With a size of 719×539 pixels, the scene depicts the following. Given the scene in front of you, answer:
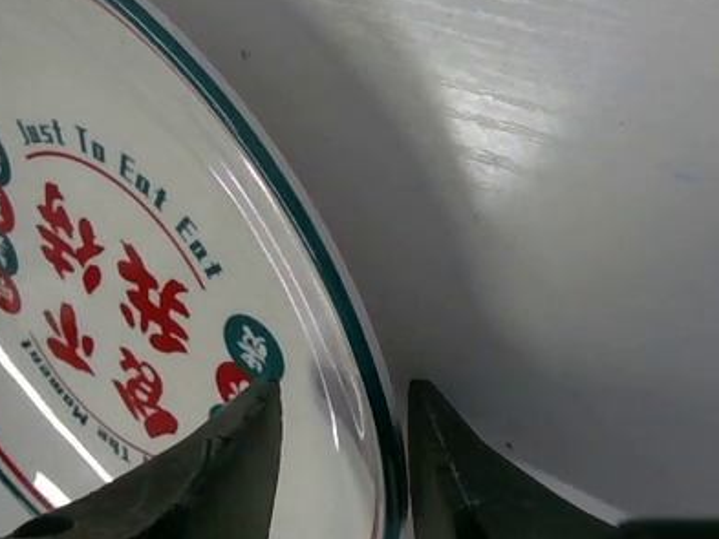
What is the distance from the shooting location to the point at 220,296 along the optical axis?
16.3 cm

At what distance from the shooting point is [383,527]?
13.8 cm

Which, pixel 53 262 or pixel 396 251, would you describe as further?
pixel 53 262

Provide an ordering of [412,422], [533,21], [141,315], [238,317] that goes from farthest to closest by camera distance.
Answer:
[141,315] > [238,317] > [412,422] > [533,21]

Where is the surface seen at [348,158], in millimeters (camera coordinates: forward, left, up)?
(131, 2, 20)

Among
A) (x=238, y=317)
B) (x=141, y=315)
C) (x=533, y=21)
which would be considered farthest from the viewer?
(x=141, y=315)

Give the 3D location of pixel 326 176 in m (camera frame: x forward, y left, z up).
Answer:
(0.136, 0.006, 0.017)

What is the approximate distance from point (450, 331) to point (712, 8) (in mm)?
69

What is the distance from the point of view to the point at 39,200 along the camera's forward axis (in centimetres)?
18.9

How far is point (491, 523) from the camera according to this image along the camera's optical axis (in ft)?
0.240

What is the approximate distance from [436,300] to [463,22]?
49mm

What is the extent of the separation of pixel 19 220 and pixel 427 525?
15.2 centimetres

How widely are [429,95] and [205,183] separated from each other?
5.3 cm

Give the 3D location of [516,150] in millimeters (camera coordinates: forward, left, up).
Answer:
(112, -24, 18)

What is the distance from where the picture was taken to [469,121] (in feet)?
0.376

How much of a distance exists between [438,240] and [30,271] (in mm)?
137

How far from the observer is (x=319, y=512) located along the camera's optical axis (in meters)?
0.168

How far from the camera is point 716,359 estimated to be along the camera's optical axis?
0.107 metres

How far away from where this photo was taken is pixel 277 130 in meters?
0.138

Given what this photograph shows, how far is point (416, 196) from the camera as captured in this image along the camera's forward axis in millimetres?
126

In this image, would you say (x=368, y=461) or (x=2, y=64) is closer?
(x=368, y=461)

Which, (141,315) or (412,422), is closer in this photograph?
(412,422)

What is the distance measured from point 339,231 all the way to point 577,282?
0.047m
